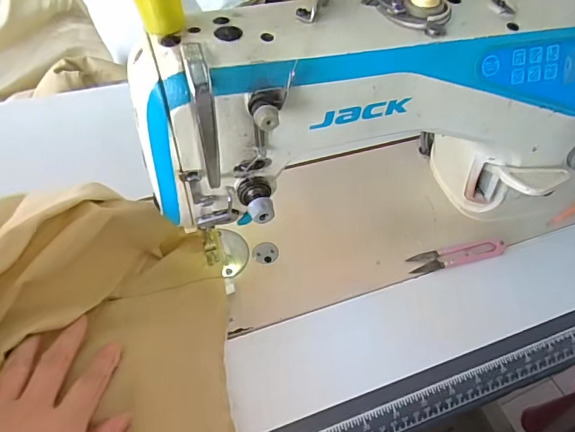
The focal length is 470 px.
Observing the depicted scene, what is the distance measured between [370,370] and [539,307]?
0.172m

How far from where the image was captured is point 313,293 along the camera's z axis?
42.8 centimetres

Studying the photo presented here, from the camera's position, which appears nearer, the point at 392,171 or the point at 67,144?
the point at 392,171

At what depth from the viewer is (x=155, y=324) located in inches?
15.38

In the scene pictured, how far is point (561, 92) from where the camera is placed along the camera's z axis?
341 millimetres

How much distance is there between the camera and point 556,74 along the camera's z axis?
33.5cm

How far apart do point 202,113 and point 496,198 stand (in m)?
0.327

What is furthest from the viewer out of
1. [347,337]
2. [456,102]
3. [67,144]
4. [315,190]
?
[67,144]

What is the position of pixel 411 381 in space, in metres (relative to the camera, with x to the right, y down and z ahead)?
(0.100, 0.131, 0.369)

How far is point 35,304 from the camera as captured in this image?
356mm

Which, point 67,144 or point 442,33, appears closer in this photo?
point 442,33

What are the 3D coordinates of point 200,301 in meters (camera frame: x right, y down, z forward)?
(-0.074, 0.074, 0.416)

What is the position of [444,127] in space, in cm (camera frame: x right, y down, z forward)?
(12.6, -7.0, 36.0)

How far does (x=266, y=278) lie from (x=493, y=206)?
0.791 feet

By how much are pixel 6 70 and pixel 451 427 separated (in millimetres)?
1034

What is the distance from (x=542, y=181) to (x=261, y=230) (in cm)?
26.4

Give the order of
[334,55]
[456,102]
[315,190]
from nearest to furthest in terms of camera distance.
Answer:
[334,55], [456,102], [315,190]

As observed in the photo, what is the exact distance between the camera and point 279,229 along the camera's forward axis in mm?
473

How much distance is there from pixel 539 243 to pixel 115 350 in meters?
0.405

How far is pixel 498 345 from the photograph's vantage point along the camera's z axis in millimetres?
386

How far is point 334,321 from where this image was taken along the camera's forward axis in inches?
15.87

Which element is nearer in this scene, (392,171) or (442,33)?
(442,33)

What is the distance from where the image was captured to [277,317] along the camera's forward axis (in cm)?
41.3
